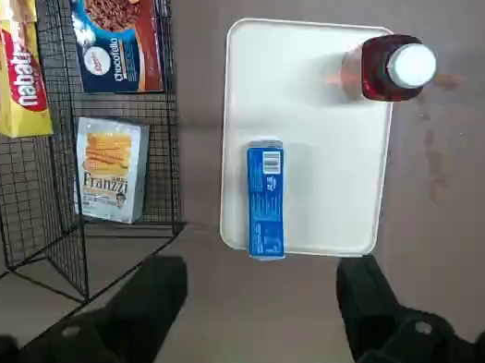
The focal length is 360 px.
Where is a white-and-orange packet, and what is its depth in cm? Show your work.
Position in the image: (114, 169)
Edges: (106, 220), (114, 119)
Size in the image = √((114 − 106)² + (220 − 119)²) = 101 px
Physical size ≈ 16.2 cm
Depth = focal length × physical size / size in the image = 360 × 16.2 / 101 = 57.7 cm
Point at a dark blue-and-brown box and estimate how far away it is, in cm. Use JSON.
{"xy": [119, 35], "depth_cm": 50.1}
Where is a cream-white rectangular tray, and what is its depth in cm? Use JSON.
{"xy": [311, 138], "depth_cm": 58.5}
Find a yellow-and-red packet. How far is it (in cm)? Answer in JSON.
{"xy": [17, 41], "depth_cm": 35.3}
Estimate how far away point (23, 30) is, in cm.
35.5
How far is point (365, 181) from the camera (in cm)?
59.7
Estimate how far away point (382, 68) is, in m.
0.358
